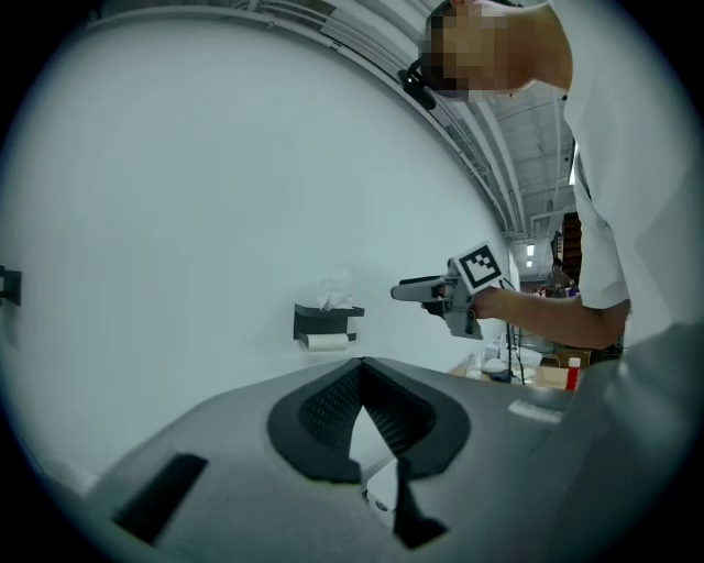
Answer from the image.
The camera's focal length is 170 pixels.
Prompt: Find a black wall holder and give the pixel. It may not be in the frame, in which case answer 'absent'.
Response: (312, 321)

Prompt: Where along the depth axis is point (506, 242), counting from the camera, in inches? Leave out the unit.
Response: 135.4

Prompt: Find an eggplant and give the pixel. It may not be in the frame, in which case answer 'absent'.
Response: absent

